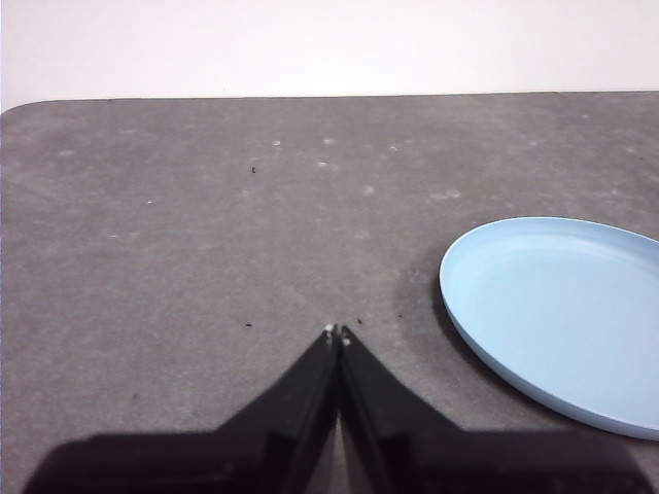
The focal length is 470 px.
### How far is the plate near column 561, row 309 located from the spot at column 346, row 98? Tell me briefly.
About 535 millimeters apart.

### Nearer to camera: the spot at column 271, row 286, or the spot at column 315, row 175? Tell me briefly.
The spot at column 271, row 286 is nearer the lens.

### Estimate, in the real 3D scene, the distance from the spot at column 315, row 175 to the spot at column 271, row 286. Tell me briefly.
Best guess: 198 millimeters.

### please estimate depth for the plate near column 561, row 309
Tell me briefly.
Close to 321 millimeters.

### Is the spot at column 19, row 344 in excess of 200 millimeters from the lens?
yes

